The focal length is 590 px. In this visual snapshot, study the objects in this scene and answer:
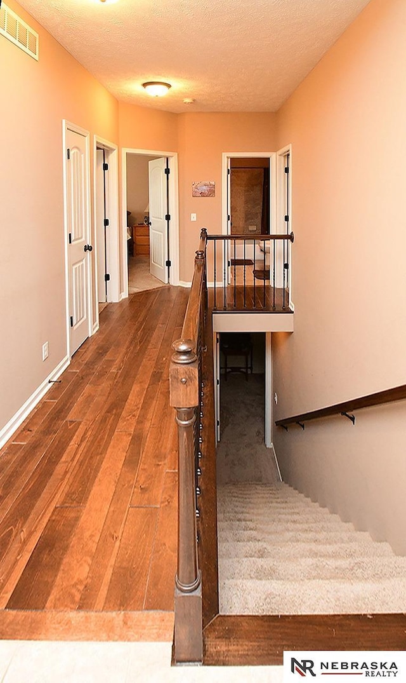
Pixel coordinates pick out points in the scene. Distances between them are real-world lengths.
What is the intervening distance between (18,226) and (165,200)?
5235 mm

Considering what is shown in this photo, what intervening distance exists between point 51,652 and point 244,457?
688cm

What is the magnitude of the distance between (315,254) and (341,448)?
2018 mm

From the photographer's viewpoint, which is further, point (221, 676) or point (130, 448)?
point (130, 448)

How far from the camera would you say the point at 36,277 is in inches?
175

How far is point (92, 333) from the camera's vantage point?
6453 mm

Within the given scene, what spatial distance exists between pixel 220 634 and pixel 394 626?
0.59m

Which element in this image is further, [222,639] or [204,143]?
[204,143]

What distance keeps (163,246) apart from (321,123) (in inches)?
166

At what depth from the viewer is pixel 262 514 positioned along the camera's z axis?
4.18 metres

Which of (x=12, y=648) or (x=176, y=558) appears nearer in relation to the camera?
(x=12, y=648)

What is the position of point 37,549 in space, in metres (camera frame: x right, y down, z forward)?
(-0.73, 0.91, 2.57)

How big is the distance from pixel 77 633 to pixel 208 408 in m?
1.62

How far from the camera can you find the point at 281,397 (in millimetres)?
8016

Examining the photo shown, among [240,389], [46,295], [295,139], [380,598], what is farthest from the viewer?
[240,389]

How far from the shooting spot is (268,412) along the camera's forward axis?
9078 millimetres

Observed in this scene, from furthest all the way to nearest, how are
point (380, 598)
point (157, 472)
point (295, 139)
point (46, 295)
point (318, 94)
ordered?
point (295, 139) → point (318, 94) → point (46, 295) → point (157, 472) → point (380, 598)

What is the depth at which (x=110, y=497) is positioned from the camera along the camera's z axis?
3.00 metres

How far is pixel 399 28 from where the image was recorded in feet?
11.1

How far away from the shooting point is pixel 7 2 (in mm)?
3795

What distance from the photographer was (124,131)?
26.3 feet

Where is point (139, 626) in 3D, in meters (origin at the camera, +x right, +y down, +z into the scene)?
(-0.23, 1.02, 2.11)

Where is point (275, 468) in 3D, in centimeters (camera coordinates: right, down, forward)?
(104, 181, 838)
